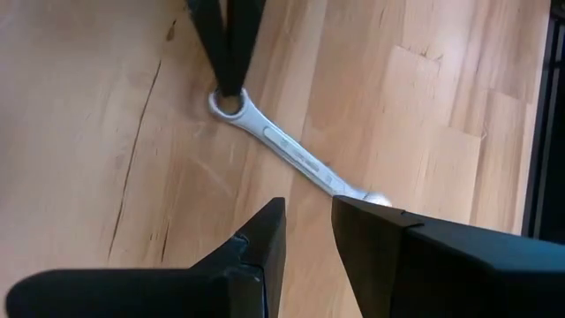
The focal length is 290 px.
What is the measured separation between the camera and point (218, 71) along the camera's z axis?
0.416ft

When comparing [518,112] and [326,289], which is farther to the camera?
[518,112]

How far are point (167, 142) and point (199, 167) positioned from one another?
2.0 cm

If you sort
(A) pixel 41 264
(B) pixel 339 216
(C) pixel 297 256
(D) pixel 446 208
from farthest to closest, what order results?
(D) pixel 446 208 → (C) pixel 297 256 → (A) pixel 41 264 → (B) pixel 339 216

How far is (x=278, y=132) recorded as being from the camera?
15.7 cm

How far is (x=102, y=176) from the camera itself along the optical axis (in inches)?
5.27

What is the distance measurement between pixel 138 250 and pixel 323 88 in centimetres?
13.3

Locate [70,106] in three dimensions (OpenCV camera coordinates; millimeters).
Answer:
(-98, -25, 129)

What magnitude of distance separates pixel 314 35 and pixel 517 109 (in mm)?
182

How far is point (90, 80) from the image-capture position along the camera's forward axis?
5.20 inches

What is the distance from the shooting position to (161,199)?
0.467ft

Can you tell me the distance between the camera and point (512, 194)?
0.23 m

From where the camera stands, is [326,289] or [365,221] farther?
[326,289]

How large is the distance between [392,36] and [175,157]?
0.16m

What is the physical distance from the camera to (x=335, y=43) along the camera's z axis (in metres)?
0.17

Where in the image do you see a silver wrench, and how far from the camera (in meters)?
[295, 155], 0.160 meters

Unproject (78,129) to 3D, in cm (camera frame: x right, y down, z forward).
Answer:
(-9.5, -1.5, 13.1)

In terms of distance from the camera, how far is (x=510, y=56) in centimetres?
22.4
